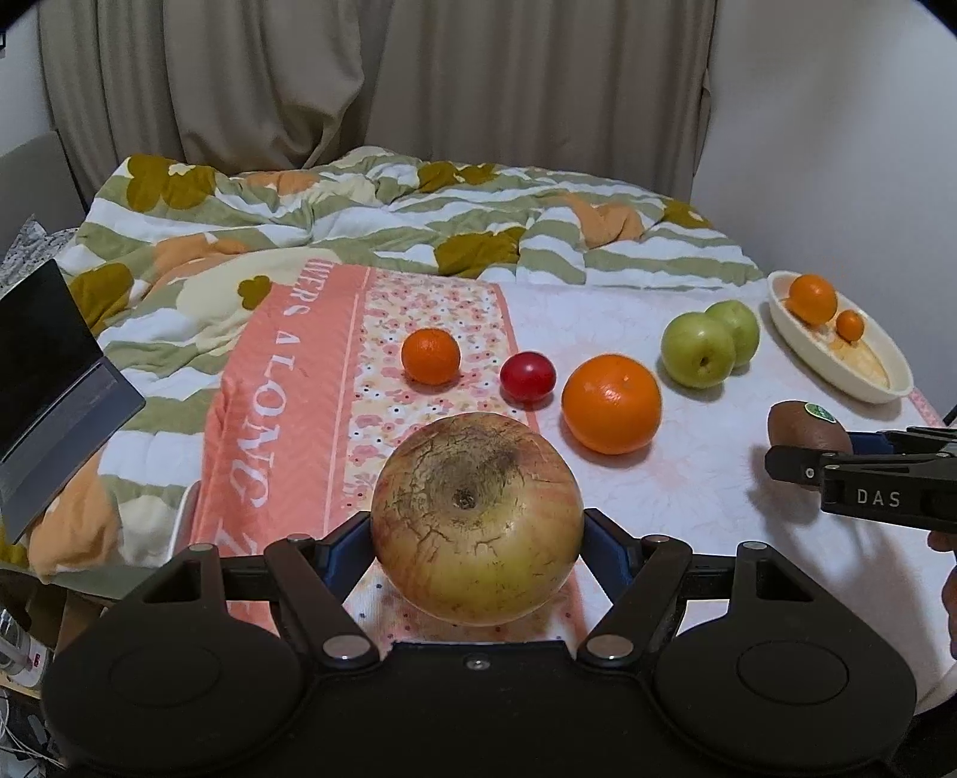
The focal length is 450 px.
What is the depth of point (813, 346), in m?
0.31
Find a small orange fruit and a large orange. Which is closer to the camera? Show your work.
Small orange fruit: at (430, 352), depth: about 26.1 cm
Large orange: at (609, 398), depth: about 22.8 cm
Compare the depths: 22.8 < 26.1
Closer: large orange
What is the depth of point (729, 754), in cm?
3.5
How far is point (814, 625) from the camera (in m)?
0.06
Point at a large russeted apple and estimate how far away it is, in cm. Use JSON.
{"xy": [477, 503], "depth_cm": 12.3}
